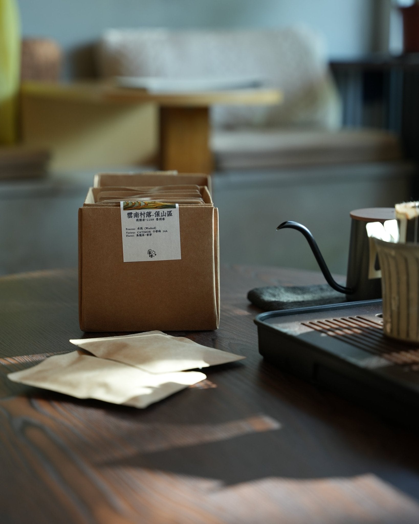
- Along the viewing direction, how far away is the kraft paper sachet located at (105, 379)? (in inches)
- Approximately 33.1in
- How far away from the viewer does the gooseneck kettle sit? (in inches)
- Approximately 40.0in
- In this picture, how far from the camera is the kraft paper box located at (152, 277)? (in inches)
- Approximately 38.1in
